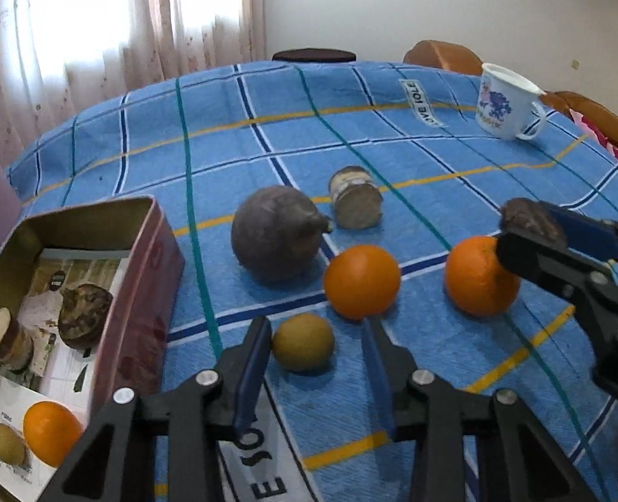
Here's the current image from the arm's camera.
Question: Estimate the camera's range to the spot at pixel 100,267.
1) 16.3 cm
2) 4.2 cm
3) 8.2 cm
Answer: 1

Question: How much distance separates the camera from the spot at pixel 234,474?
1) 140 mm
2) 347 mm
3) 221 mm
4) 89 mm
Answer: 4

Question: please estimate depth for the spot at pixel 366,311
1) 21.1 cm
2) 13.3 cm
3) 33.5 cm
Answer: 2

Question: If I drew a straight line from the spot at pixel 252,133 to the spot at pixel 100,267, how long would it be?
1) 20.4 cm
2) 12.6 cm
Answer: 1

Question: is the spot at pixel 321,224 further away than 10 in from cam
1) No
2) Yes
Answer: 1

